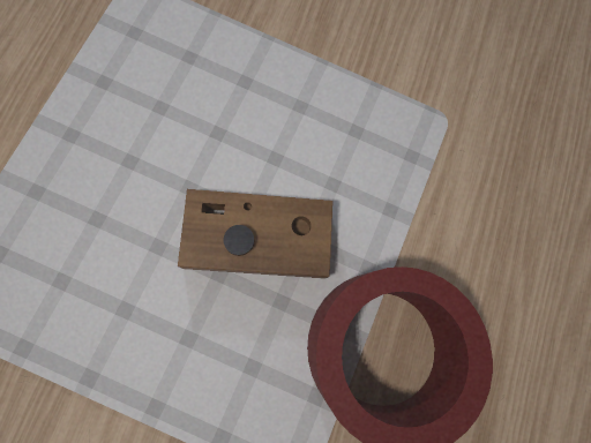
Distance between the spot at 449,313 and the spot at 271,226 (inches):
4.9
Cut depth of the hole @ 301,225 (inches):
0.5
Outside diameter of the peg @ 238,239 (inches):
0.8
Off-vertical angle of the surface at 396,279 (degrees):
90
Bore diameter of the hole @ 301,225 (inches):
0.5
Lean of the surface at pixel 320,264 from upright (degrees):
90
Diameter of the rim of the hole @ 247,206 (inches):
0.2
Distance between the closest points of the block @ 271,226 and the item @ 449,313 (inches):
0.4
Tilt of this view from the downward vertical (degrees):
12
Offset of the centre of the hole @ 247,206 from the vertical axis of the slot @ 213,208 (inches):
0.9
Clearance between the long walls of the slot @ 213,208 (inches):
0.3
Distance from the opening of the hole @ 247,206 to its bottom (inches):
0.3
